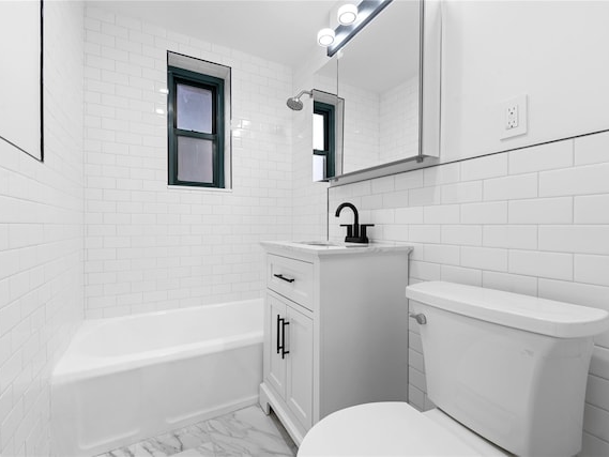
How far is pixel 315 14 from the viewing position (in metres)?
1.98

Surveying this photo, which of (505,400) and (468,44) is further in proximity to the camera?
(468,44)

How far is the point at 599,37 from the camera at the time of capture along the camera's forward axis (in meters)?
0.84

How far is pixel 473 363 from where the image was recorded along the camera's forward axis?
85cm

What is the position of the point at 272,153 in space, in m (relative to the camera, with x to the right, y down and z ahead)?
(-0.29, -0.67, 2.55)

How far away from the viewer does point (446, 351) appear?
92 cm

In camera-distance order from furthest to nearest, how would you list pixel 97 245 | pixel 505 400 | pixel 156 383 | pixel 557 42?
pixel 97 245 > pixel 156 383 > pixel 557 42 > pixel 505 400

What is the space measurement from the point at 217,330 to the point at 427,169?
1.95 meters

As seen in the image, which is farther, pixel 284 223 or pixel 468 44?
pixel 284 223

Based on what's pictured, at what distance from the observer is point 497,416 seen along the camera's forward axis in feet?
2.59

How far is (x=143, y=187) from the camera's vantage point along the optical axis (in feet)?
6.80

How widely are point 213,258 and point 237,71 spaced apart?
1588 millimetres

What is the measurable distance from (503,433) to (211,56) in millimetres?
2780

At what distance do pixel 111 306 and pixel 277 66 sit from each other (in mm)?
2374

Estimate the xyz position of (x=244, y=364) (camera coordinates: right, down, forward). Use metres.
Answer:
(-0.36, 0.82, 1.71)

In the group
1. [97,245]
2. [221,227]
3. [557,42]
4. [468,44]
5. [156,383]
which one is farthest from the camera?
[221,227]

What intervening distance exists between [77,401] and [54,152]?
116cm

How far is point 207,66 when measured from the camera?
237 centimetres

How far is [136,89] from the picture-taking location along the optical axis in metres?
2.02

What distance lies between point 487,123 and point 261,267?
1.96 metres

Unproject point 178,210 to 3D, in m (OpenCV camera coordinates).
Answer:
(-1.00, -0.14, 2.20)

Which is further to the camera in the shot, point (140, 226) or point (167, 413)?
point (140, 226)

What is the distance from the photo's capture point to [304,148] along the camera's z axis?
7.99 feet
